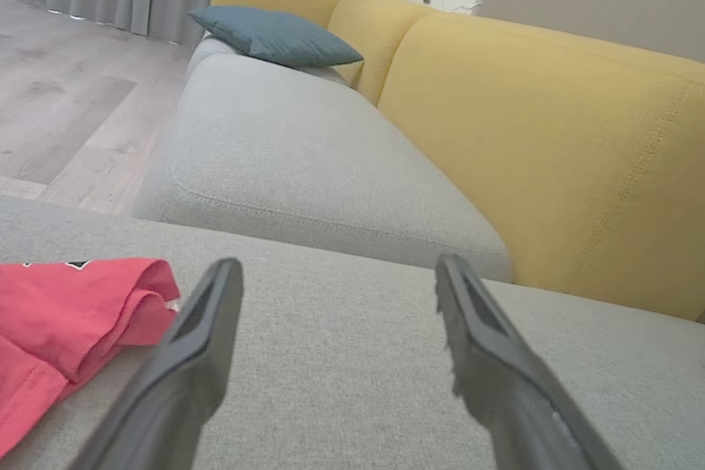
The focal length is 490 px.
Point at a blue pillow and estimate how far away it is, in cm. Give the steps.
Position in the image: (276, 37)
Endpoints: (190, 14), (361, 59)
Span in pixels = √((361 − 190)² + (59 − 14)²) = 177 px
Actual span ≈ 64.9 cm
Depth = focal length × actual span ÷ span in pixels = 490 × 64.9 ÷ 177 = 179.7 cm
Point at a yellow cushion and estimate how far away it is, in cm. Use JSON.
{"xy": [610, 148], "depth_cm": 68.9}
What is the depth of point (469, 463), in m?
0.283
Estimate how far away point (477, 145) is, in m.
1.020
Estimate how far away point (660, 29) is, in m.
1.033
